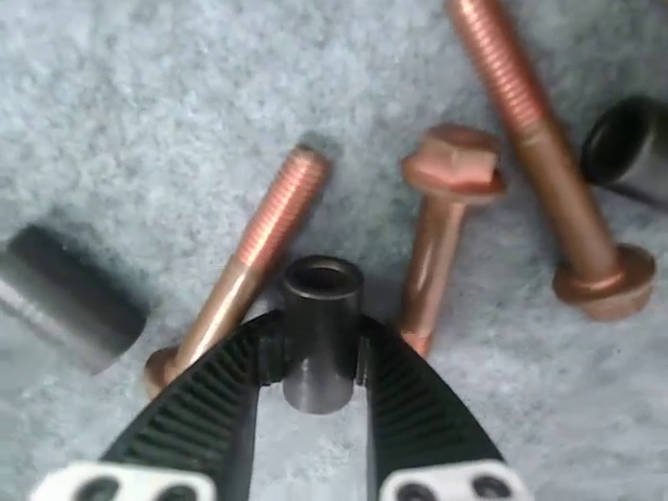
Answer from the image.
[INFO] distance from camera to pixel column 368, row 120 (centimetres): 10
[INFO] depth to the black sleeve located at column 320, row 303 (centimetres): 10
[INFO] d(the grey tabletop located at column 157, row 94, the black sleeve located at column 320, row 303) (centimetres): 5
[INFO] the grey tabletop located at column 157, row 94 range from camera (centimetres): 9
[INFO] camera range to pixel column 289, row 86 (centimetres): 9
